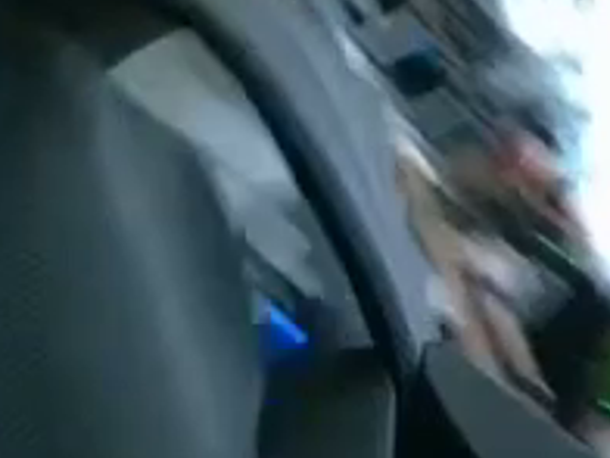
<question>Could you estimate how far the surface at (589,126) is from the camera? Tell me briefly.</question>
<answer>Approximately 359 centimeters.</answer>
<question>How far is the surface at (558,350) from me, looking through this camera? Answer in a sentence.</question>
<answer>It's roughly 280 centimeters from the lens.</answer>
<question>depth of the surface at (474,260)
Tell me briefly.</question>
<answer>Around 315 centimeters.</answer>
<question>I want to know how far the surface at (493,341) is from the camera. Tell me briefly.</question>
<answer>Somewhere near 286 centimeters.</answer>
<question>Which is closer to the camera if you compare the surface at (477,275) and the surface at (571,126)? Answer in a sentence.</question>
<answer>The surface at (477,275) sits closer.</answer>
